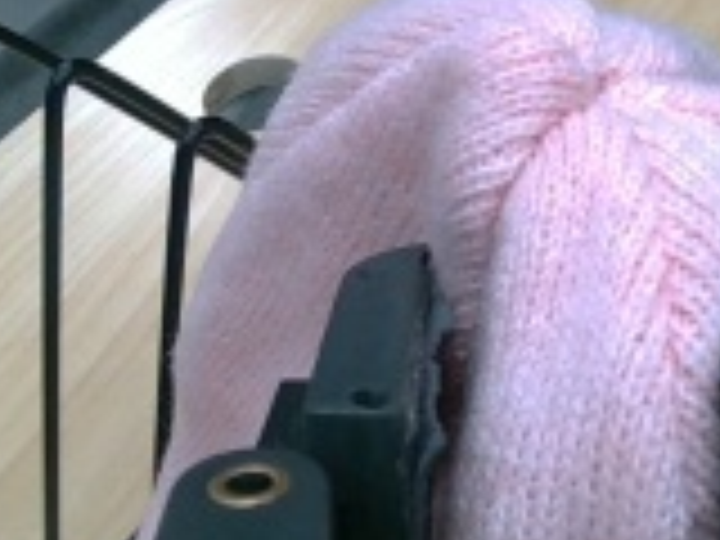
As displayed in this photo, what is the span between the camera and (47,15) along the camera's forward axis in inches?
59.29

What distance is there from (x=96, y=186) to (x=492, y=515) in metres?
0.358

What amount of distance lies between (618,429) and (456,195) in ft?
0.092

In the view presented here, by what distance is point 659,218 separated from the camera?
0.294 feet

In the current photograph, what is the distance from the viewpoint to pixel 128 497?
324 millimetres

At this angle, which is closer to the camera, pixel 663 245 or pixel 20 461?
pixel 663 245

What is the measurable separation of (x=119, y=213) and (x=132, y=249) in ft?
0.069

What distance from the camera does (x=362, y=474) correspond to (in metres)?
0.075

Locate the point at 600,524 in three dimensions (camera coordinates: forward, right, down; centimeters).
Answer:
(8.0, 2.0, 2.1)

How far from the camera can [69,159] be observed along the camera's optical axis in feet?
1.405

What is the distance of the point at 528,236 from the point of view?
90 millimetres

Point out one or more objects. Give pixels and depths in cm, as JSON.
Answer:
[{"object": "pink hat", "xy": [555, 186], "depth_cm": 9.1}]

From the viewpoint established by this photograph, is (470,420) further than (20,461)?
No

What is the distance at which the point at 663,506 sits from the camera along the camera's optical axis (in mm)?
80

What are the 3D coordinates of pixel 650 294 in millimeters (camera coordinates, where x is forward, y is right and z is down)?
(86, 26, 2)

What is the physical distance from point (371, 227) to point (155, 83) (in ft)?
1.174

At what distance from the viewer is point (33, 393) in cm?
35.6
